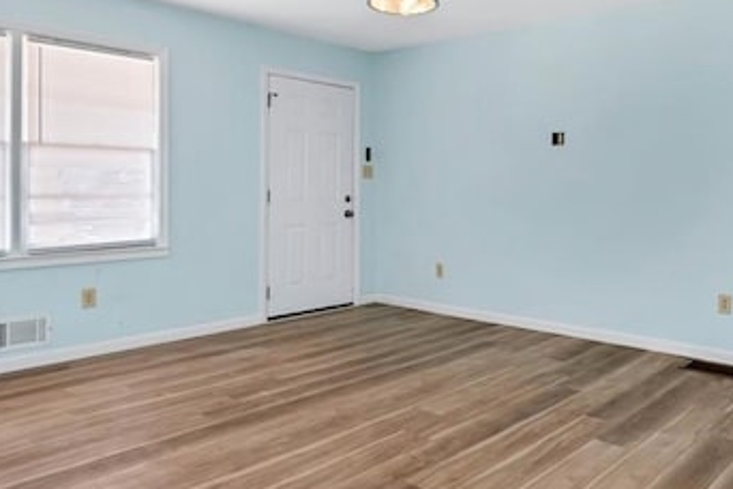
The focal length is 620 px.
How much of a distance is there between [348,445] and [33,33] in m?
3.30

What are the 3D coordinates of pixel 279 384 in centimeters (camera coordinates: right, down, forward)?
(-48, 82, 394)

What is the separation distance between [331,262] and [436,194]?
1206 millimetres

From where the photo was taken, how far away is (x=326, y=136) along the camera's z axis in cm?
594

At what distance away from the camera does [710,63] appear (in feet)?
12.4

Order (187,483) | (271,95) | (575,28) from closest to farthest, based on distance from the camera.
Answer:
(187,483) < (575,28) < (271,95)

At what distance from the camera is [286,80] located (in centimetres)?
558

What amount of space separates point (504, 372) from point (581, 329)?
1.08 meters

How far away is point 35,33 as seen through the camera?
427 centimetres

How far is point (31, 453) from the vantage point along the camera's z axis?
3.15 meters

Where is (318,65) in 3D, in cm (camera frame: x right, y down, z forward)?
(-42, -167, 576)

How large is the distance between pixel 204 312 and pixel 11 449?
210 centimetres

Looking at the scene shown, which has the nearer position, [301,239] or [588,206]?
[588,206]

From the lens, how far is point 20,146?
4329 mm

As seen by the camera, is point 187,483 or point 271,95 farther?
point 271,95

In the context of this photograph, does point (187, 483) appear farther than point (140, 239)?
No

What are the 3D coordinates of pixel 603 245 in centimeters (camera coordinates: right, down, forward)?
(181, 1, 451)

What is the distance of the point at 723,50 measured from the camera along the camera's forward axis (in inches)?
146

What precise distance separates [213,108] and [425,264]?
7.62 feet

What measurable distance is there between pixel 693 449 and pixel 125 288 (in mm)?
3835

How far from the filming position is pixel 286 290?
577 cm

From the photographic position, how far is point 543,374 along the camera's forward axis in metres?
3.89

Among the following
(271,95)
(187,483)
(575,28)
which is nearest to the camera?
(187,483)
